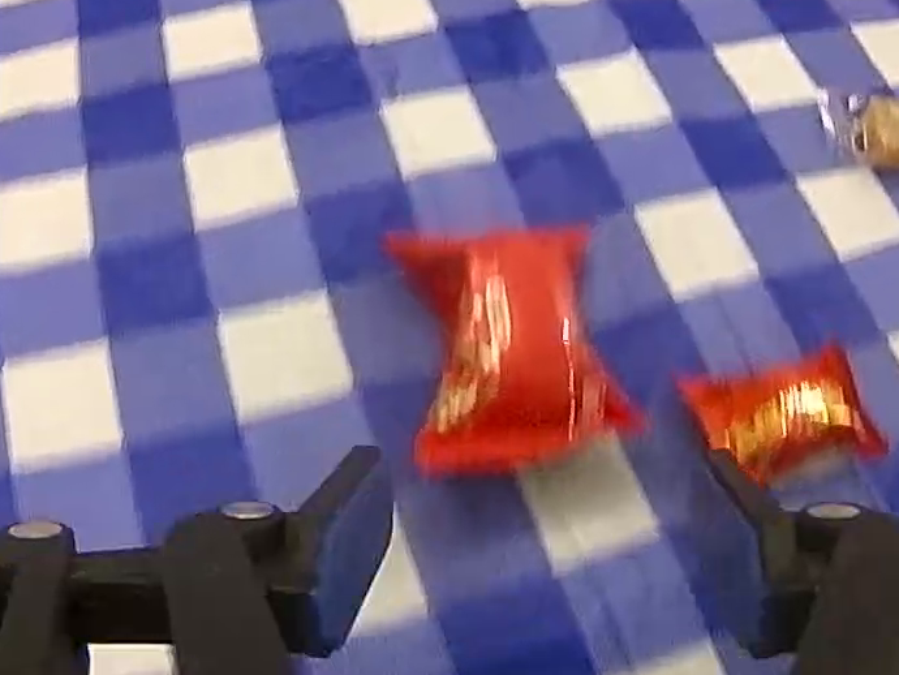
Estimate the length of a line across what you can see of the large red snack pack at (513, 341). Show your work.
Actual size ≈ 5.4 cm
Endpoints: (499, 231), (530, 466)
Apparent size = √((530 - 499)² + (466 - 231)²) = 237 px
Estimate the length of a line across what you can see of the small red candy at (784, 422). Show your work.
Actual size ≈ 2.5 cm
Endpoints: (771, 369), (796, 470)
Apparent size = √((796 - 771)² + (470 - 369)²) = 104 px
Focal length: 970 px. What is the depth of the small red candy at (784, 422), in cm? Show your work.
Distance from the camera = focal length · actual size / apparent size = 970 · 2.5 / 104 = 23.3 cm
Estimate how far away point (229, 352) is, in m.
0.22
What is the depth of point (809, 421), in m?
0.21
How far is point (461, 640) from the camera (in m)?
0.19
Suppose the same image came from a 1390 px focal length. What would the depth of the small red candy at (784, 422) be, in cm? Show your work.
Distance from the camera = focal length · actual size / apparent size = 1390 · 2.5 / 104 = 33.4 cm
